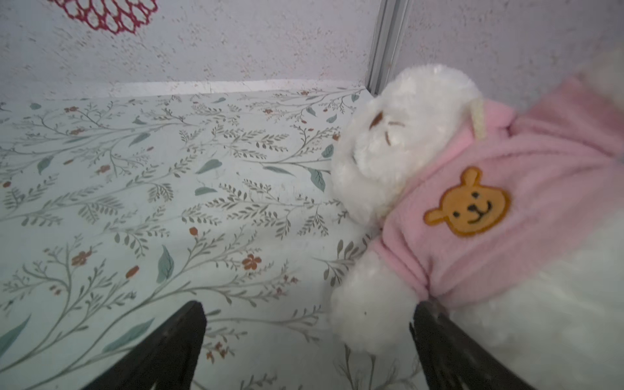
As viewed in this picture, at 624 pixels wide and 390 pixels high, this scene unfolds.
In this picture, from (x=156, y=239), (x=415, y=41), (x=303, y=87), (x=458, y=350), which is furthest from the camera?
(x=303, y=87)

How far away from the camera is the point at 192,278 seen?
172mm

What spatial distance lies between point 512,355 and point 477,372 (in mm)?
75

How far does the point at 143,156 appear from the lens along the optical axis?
270mm

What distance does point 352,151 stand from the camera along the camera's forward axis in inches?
6.67

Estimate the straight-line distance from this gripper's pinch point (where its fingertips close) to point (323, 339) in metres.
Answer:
0.07

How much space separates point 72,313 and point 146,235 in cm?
6.4

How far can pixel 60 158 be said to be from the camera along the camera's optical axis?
26.1 centimetres

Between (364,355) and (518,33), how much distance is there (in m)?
0.33

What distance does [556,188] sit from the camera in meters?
0.10

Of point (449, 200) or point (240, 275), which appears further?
point (240, 275)

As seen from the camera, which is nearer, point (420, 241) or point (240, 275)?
point (420, 241)

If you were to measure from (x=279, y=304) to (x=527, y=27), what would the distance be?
1.151 feet

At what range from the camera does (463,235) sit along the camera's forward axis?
11.8cm

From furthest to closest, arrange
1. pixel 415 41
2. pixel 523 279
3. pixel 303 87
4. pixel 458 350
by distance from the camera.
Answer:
pixel 303 87
pixel 415 41
pixel 523 279
pixel 458 350

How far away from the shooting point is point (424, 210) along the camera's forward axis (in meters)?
0.13

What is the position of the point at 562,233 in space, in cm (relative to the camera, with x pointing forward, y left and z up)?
(9.7, -11.3, -1.7)

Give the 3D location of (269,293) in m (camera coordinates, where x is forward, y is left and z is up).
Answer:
(0.166, 0.030, -0.073)

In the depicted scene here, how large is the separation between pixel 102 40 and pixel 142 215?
1.112 ft

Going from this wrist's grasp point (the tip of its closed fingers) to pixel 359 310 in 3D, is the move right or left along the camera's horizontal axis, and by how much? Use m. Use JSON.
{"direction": "right", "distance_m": 0.029}

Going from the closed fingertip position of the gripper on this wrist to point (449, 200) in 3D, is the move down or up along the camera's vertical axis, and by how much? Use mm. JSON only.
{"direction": "up", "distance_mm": 46}

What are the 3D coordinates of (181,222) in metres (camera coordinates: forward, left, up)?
(0.207, 0.120, -0.028)

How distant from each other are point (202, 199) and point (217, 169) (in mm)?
45

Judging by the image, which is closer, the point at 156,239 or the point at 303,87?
the point at 156,239

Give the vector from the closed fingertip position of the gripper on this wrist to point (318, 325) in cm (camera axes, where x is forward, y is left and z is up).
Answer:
(5.8, -0.6, -3.7)

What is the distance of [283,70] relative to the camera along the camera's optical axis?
0.45 metres

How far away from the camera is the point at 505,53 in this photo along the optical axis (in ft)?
0.82
